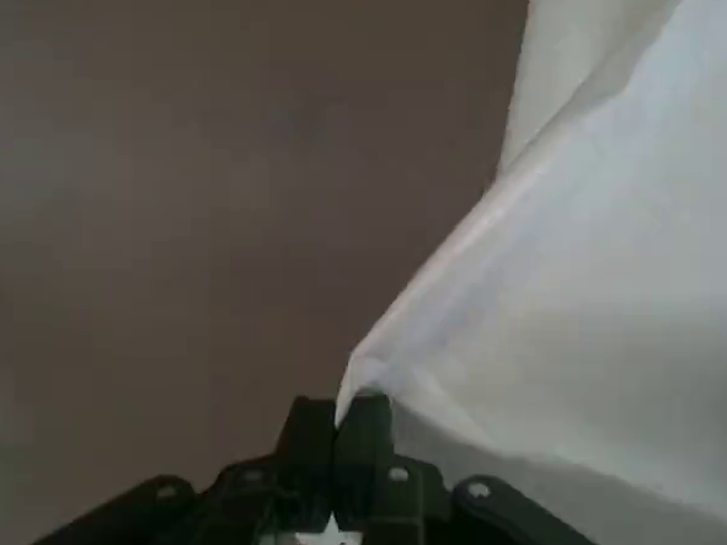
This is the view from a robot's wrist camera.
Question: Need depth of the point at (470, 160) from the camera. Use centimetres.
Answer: around 19.2 cm

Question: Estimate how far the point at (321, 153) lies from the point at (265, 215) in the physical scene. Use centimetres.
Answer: around 5.1 cm

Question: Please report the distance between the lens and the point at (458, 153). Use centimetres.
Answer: around 19.5 cm

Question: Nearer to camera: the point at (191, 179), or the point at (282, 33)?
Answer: the point at (282, 33)

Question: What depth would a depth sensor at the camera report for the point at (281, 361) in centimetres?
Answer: around 25.6 cm

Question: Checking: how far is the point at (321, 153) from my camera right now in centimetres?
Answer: around 24.2 cm

